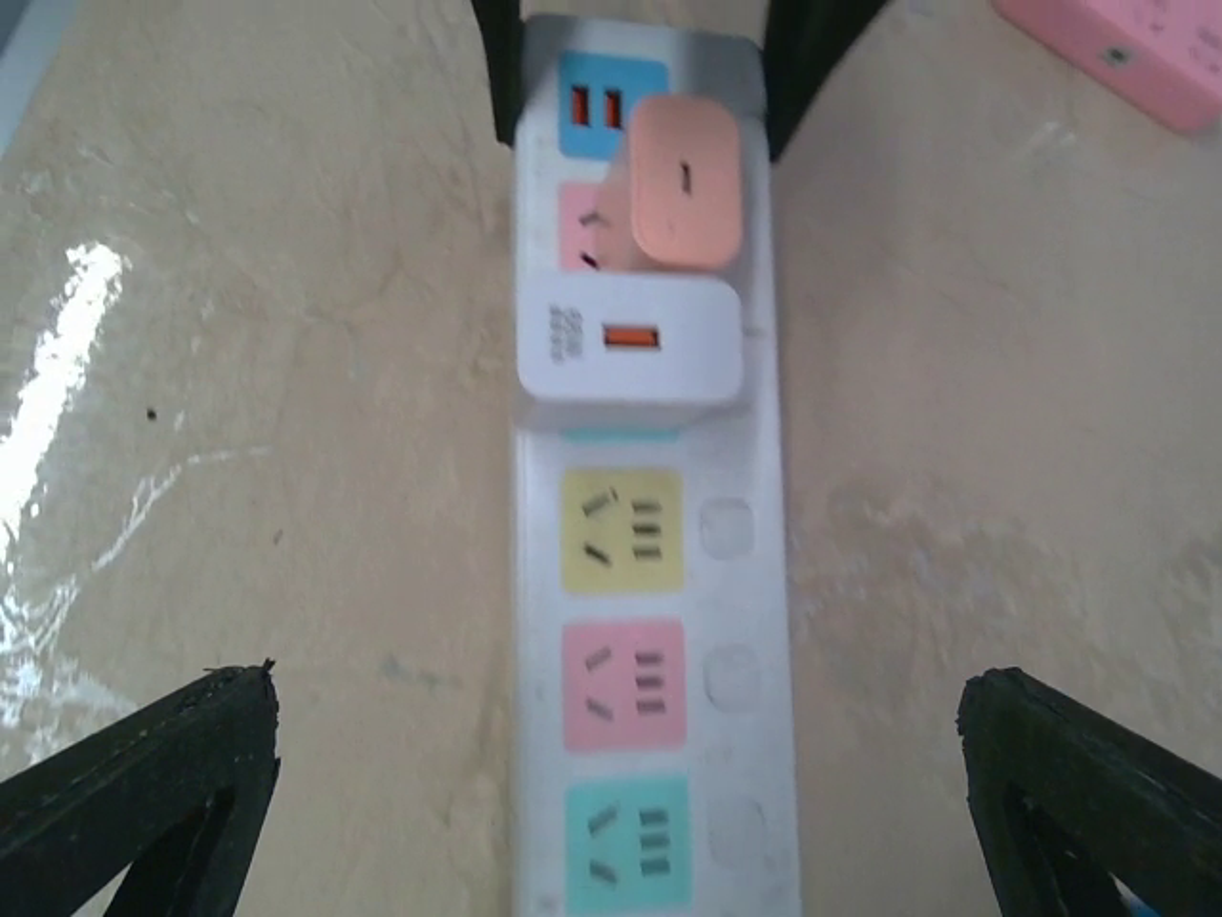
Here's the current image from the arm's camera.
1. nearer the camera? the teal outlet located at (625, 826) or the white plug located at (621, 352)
white plug
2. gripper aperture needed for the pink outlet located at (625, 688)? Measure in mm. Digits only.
33
